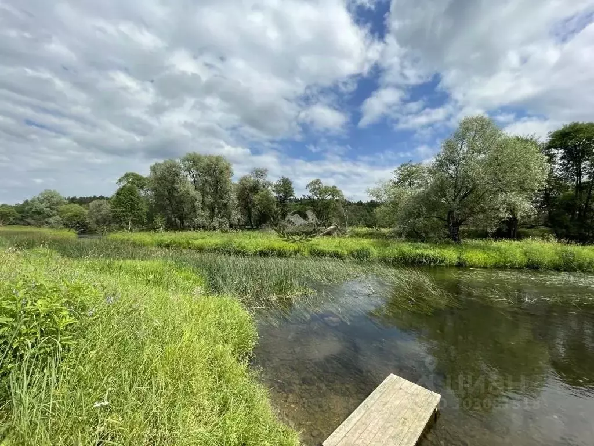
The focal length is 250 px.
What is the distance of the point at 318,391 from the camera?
474 cm

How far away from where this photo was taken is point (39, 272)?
3.78 meters

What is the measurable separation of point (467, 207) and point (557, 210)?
15909 mm

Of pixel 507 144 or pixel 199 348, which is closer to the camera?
pixel 199 348

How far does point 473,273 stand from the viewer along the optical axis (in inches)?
544

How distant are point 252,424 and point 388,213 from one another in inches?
1169

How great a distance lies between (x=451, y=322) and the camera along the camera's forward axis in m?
7.94

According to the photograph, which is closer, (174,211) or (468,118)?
(468,118)

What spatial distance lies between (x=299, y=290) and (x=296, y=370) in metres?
5.11

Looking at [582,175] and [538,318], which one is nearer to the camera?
[538,318]

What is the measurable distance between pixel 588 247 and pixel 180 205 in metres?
45.4

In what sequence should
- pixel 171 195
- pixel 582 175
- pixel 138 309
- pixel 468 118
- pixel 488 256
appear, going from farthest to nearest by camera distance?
pixel 171 195 → pixel 582 175 → pixel 468 118 → pixel 488 256 → pixel 138 309

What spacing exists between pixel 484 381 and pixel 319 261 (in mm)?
10465

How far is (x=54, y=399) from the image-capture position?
2.26m

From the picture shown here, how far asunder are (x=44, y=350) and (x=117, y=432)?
113 cm

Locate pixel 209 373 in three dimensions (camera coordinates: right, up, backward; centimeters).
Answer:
(-128, -221, -365)

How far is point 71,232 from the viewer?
37938 mm

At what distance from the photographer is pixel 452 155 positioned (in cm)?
1934

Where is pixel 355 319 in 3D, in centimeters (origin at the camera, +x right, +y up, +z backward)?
(189, -314, -809)

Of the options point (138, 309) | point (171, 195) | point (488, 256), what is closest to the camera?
point (138, 309)

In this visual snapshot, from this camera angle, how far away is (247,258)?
13680mm

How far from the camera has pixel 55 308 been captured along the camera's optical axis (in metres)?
2.75

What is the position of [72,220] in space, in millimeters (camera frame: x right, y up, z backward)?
(-48213, 560, -53438)
